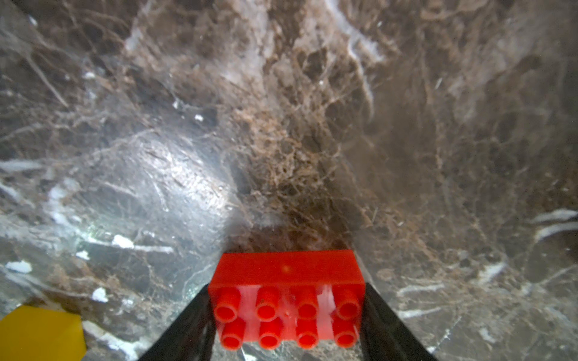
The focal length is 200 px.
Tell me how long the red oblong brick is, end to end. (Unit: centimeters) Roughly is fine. About 6 cm.
